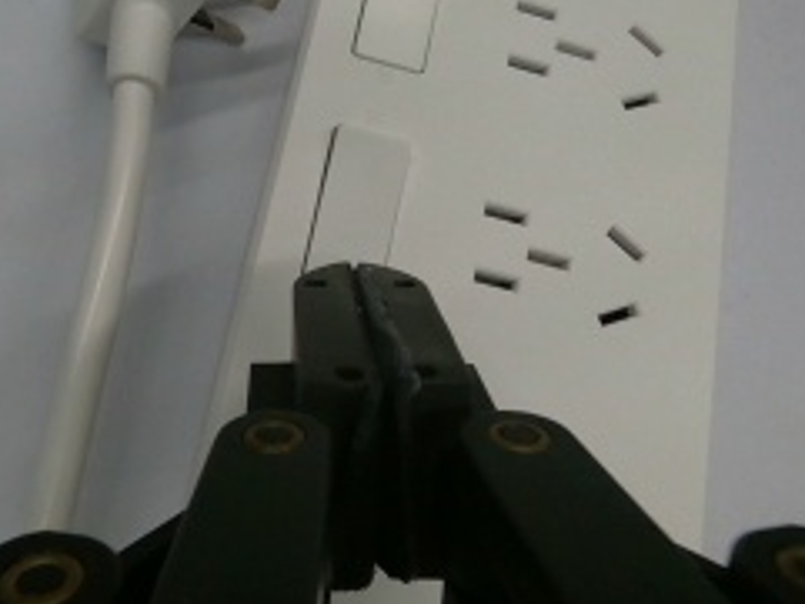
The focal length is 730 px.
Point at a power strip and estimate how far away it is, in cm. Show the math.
Pixel: (502, 155)
Endpoints: (264, 202), (721, 233)
Apparent size = sqrt((721 - 264)**2 + (233 - 202)**2) = 458 px
Actual size ~ 8.7 cm
Depth = focal length * actual size / apparent size = 730 * 8.7 / 458 = 13.9 cm
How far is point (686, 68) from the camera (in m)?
0.144
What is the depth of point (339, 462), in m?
0.080
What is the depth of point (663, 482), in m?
0.124
